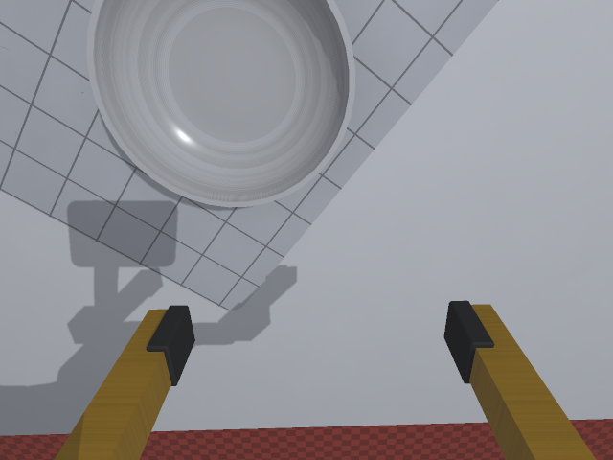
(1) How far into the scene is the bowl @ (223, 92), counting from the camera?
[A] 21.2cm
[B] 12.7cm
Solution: A
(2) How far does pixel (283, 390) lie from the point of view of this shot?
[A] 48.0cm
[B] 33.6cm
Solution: B
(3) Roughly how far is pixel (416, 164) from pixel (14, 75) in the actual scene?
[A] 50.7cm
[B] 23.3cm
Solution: B
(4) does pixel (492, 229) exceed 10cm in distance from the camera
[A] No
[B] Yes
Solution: B
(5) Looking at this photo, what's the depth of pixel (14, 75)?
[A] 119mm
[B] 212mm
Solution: B
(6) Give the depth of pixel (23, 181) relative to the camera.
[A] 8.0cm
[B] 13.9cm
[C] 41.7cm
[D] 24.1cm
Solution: D
